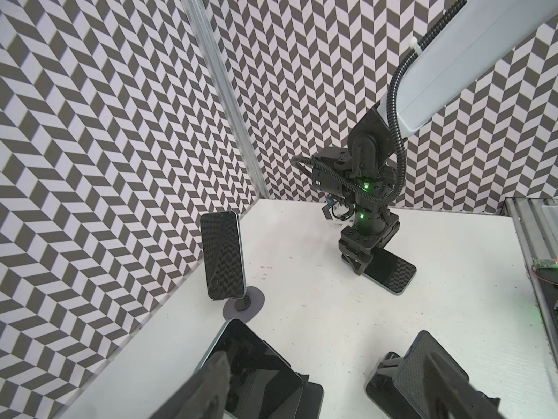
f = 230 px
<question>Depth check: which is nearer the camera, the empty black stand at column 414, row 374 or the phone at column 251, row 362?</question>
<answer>the empty black stand</answer>
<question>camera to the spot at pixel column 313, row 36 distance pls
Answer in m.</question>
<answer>0.538 m</answer>
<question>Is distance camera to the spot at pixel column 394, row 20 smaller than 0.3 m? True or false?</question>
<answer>false</answer>
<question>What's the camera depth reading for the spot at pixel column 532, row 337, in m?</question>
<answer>0.270 m</answer>
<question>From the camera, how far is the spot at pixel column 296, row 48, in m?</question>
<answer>0.569 m</answer>
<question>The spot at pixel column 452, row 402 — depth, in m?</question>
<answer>0.056 m</answer>
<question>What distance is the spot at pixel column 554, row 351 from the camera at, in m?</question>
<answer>0.249 m</answer>
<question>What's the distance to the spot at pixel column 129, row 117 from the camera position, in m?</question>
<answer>0.535 m</answer>
